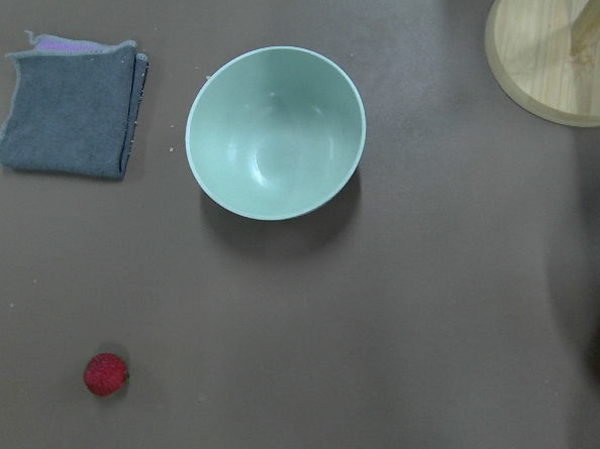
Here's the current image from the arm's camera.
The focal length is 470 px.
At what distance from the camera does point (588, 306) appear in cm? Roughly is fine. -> It's roughly 34cm from the lens.
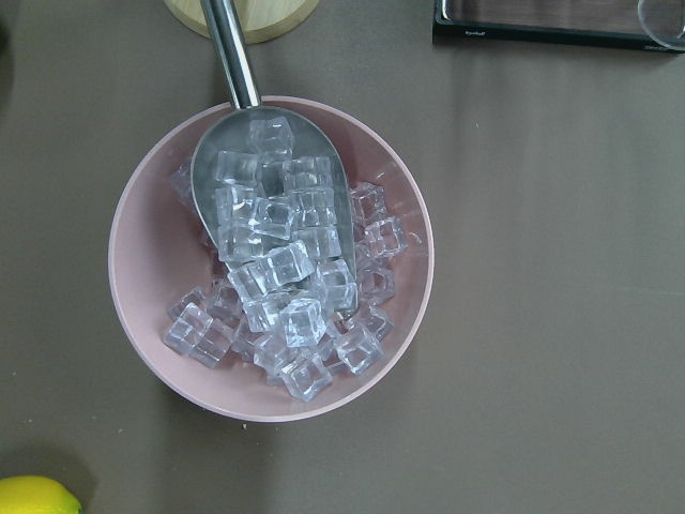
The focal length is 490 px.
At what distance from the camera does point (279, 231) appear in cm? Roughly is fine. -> It's roughly 31cm from the lens.
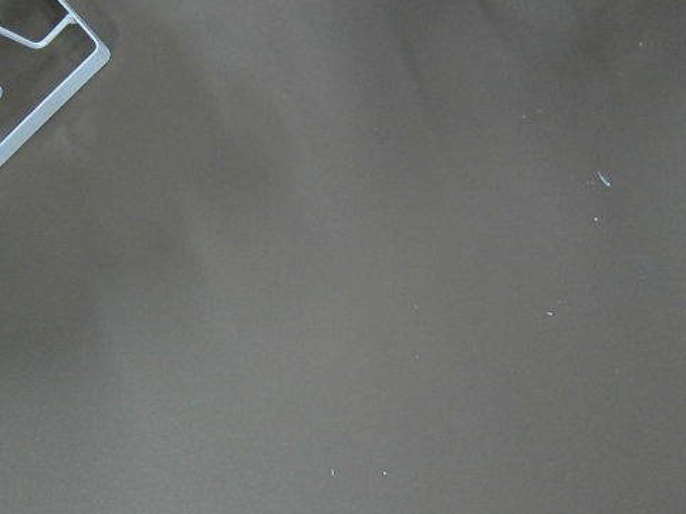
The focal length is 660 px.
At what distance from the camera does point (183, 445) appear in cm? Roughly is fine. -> It's roughly 35cm from the lens.
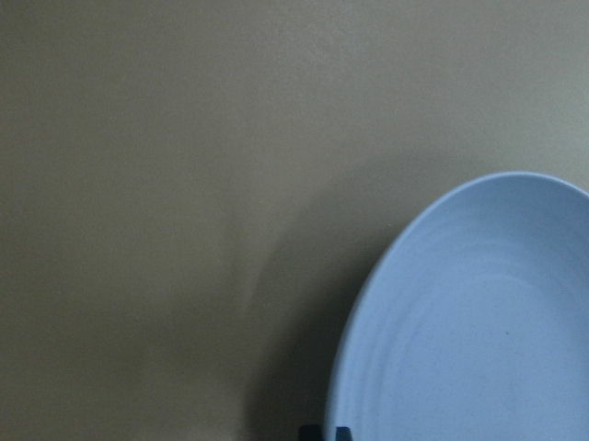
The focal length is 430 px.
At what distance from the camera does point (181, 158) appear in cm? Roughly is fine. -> It's roughly 17cm from the lens.
